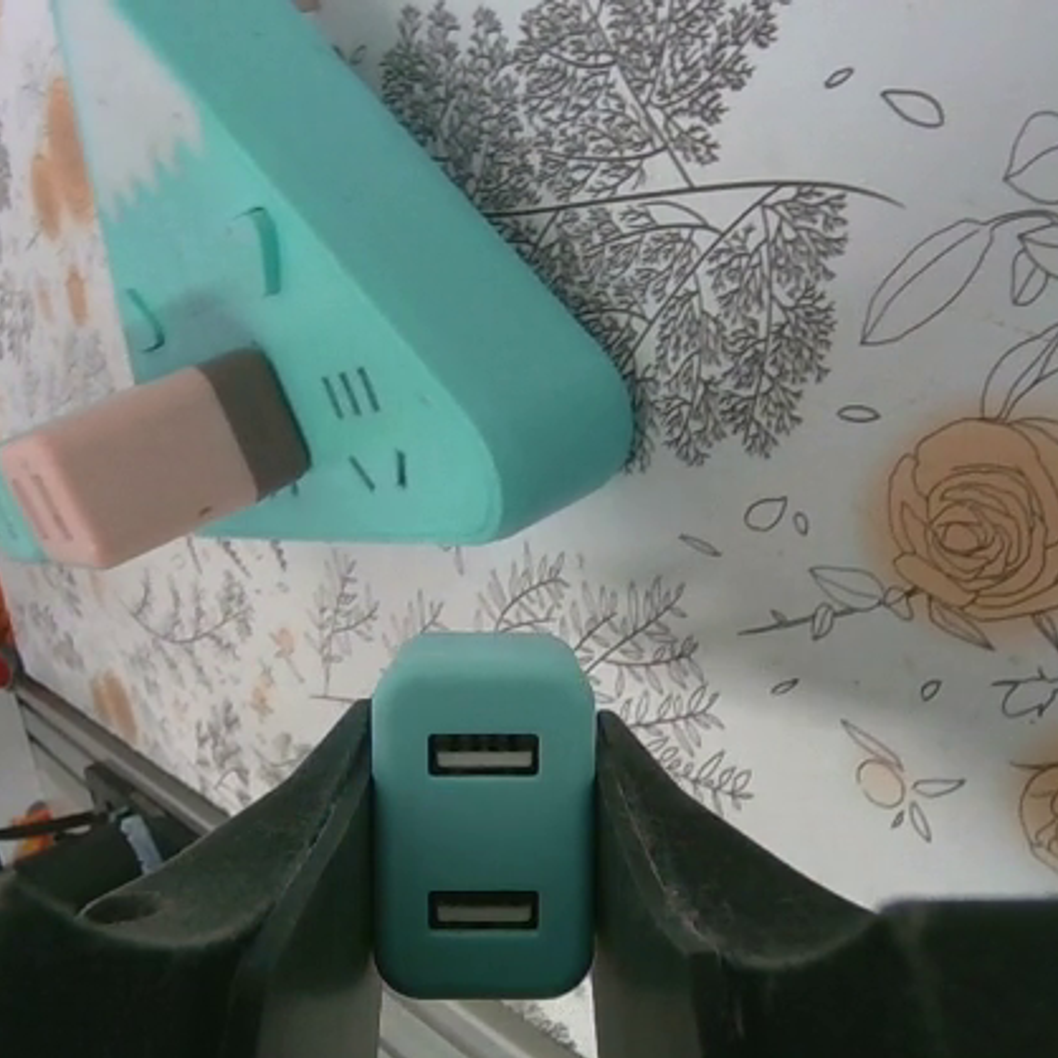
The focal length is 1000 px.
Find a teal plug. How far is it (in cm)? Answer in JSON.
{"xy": [479, 715], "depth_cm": 11.7}
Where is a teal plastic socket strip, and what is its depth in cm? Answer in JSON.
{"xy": [277, 221], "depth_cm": 16.2}
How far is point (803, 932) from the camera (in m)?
0.070
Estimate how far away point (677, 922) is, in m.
0.075
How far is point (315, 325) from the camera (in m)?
0.167
